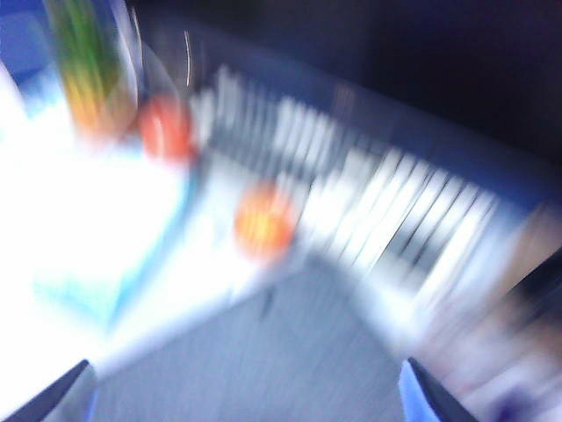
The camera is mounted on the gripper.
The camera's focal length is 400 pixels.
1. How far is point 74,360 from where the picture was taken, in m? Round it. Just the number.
0.45
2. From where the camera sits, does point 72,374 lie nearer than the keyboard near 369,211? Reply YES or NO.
YES
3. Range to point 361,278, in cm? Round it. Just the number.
49
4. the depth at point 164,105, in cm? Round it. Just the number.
62
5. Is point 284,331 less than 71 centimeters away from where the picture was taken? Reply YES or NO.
YES
